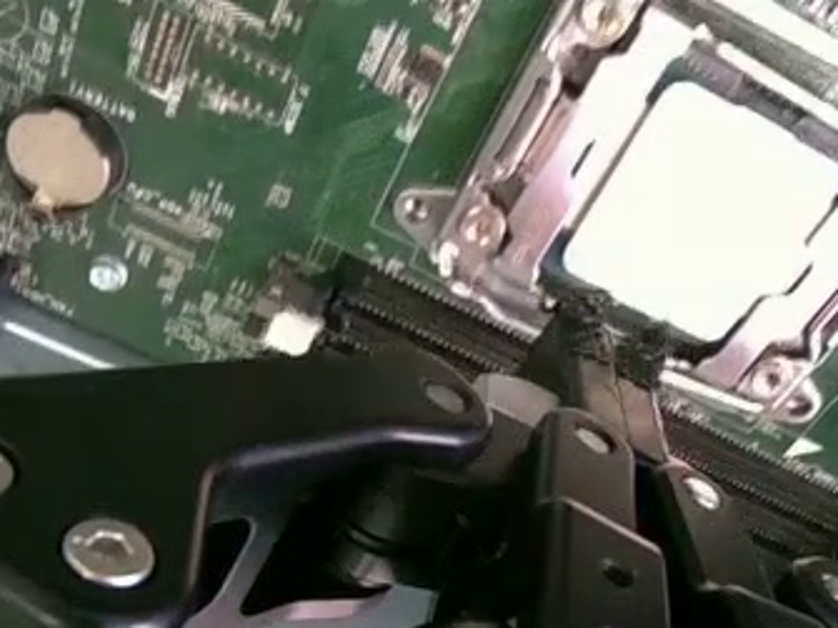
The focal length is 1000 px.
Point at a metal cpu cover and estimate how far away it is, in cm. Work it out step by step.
Position in the image: (666, 166)
Opposite edges: (623, 302), (772, 4)
Span in the image = sqrt((772 - 623)**2 + (302 - 4)**2) = 333 px
True span ~ 6.0 cm
Depth = focal length * true span / span in the image = 1000 * 6.0 / 333 = 18.0 cm
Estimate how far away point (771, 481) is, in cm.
23.3
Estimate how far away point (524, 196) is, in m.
0.189
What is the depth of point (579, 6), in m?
0.169
